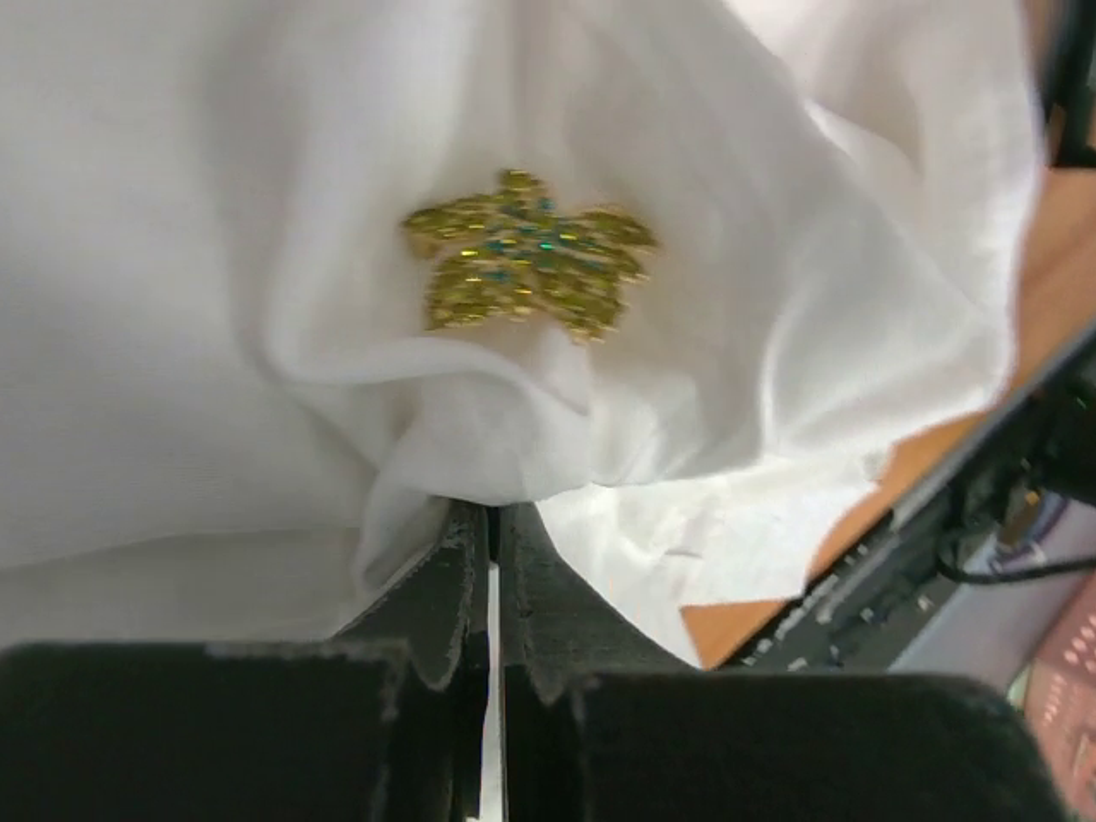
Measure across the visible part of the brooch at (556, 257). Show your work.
Real span ≈ 5.1 cm
Edges: (409, 244), (643, 265)
Span in the image = sqrt((643 - 409)^2 + (265 - 244)^2) = 235 px
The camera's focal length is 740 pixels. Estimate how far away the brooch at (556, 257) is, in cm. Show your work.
Distance = focal length * real span / span in the image = 740 * 5.1 / 235 = 16.1 cm
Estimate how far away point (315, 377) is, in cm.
14.1
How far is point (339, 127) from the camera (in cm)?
13.0
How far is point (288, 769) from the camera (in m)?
0.03
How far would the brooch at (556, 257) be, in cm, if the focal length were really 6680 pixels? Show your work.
Distance = focal length * real span / span in the image = 6680 * 5.1 / 235 = 145.0 cm
